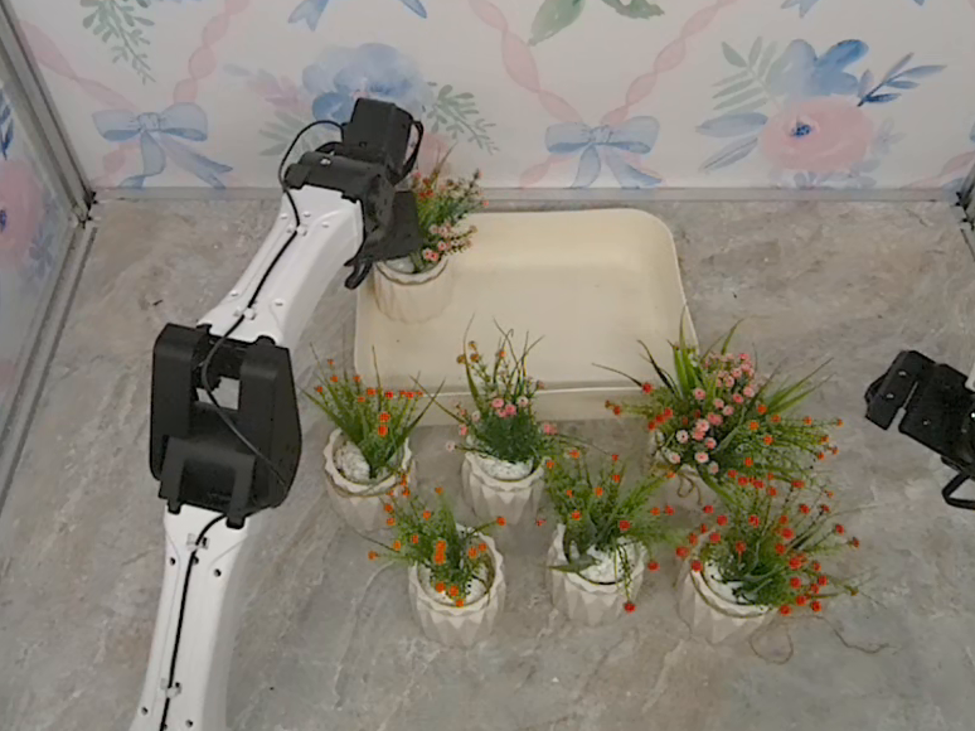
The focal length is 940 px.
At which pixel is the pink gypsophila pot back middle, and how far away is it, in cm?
(500, 432), 88.4 cm
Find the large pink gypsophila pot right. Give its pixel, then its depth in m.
(712, 416), 0.851 m
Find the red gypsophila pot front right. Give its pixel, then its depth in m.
(765, 547), 0.775 m
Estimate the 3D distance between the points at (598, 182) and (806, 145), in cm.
26.9
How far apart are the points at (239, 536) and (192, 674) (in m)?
0.103
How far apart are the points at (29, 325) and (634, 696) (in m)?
0.829
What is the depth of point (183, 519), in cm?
65.7
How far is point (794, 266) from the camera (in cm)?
116.8
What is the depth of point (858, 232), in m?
1.206
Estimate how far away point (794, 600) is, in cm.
75.0
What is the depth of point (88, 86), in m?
1.142
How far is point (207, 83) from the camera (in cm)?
113.7
